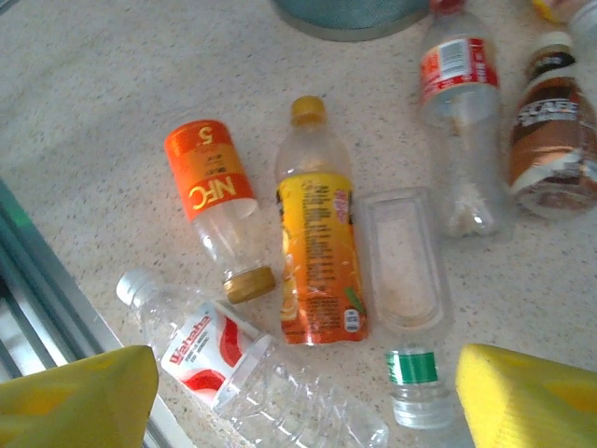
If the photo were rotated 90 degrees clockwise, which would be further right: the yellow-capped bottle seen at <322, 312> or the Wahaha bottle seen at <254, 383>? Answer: the yellow-capped bottle
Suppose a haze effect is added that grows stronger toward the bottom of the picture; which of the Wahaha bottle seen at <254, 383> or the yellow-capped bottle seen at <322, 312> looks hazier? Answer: the Wahaha bottle
